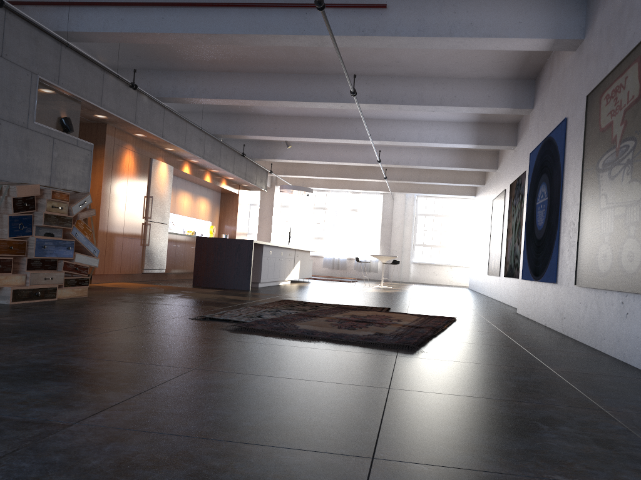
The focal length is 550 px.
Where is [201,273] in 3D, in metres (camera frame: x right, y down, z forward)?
(-2.74, 0.41, 10.63)

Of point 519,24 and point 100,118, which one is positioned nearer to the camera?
point 519,24

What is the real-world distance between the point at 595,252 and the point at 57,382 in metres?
4.84

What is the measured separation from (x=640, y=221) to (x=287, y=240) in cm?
1826

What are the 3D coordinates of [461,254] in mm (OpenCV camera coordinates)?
(5011, 84, 23758)

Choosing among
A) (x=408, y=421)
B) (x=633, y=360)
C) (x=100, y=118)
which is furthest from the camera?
(x=100, y=118)

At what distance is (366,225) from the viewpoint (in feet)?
78.9

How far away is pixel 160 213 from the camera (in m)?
11.3

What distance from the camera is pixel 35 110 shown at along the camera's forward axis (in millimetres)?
6916

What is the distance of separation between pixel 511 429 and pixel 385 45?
5.84m

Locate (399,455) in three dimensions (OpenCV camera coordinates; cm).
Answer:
(19, 71, 194)

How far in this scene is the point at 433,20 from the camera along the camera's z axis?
22.1 ft

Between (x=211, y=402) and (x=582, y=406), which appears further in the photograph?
(x=582, y=406)

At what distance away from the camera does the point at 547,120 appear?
8184 millimetres

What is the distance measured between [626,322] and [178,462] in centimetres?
405

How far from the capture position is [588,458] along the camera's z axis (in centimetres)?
205

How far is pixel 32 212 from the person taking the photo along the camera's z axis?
6.06 meters

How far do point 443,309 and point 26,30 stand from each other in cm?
697

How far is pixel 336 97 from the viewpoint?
9.81 meters

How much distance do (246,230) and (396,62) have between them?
368 inches

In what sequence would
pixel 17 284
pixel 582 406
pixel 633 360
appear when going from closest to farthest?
pixel 582 406 < pixel 633 360 < pixel 17 284

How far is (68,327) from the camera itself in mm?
4351

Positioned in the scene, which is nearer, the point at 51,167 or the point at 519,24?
the point at 519,24
